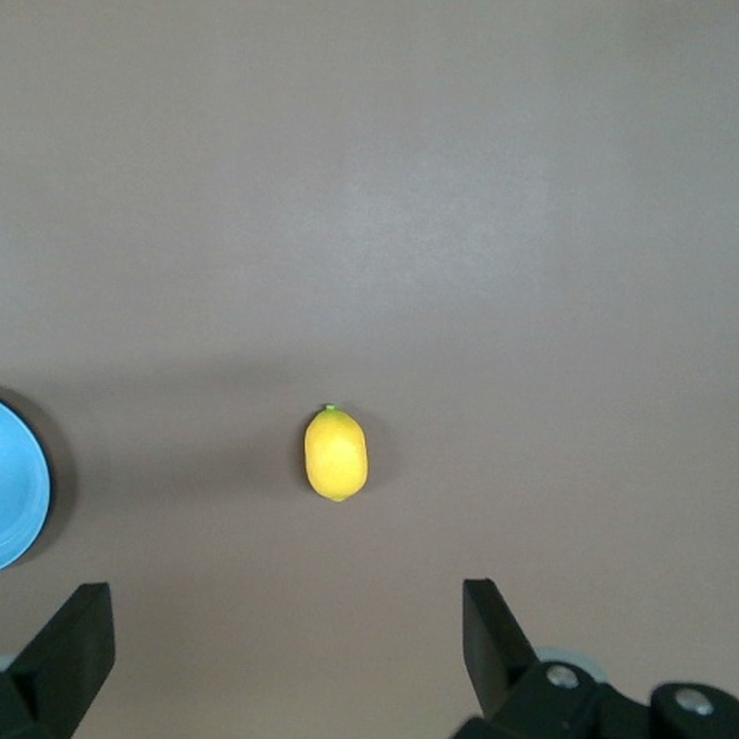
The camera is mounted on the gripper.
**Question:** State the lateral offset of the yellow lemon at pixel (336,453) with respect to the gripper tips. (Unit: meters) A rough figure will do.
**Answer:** Approximately 0.02 m to the right.

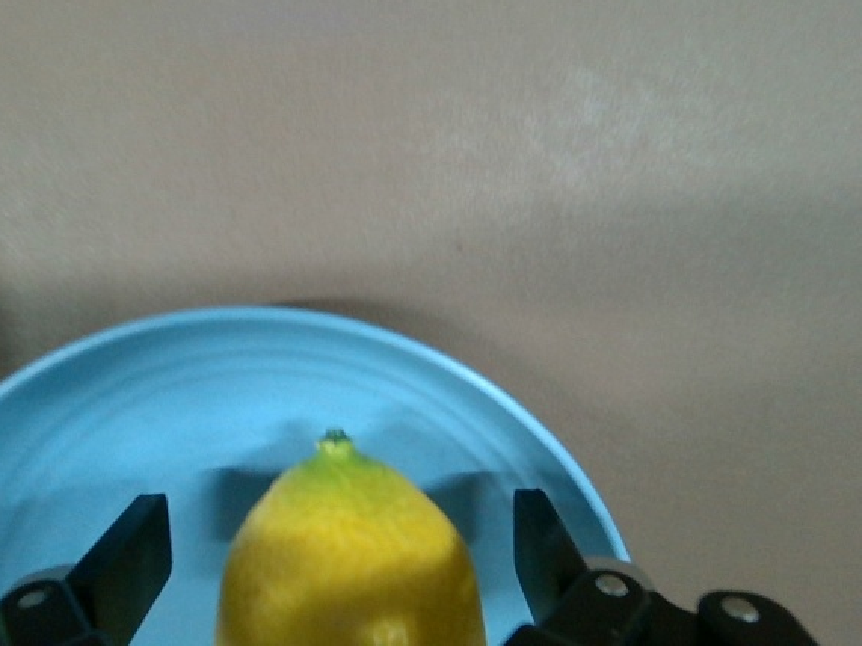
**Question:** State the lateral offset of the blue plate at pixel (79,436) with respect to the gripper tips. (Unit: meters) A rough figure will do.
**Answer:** Approximately 0.07 m to the left.

